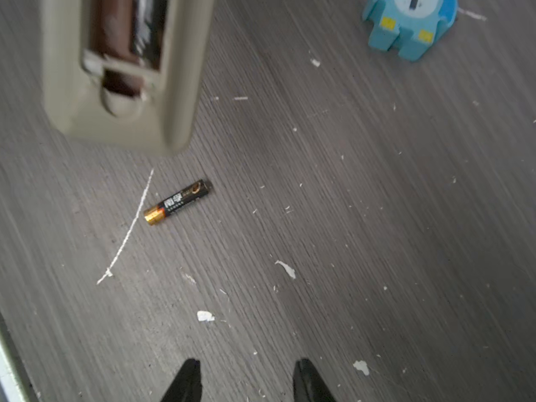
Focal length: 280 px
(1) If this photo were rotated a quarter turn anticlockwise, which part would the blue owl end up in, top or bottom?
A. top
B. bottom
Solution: A
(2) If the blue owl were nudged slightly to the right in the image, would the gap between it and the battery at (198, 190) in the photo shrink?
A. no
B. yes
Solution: A
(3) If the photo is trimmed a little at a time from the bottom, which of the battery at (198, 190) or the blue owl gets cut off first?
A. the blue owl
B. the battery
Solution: B
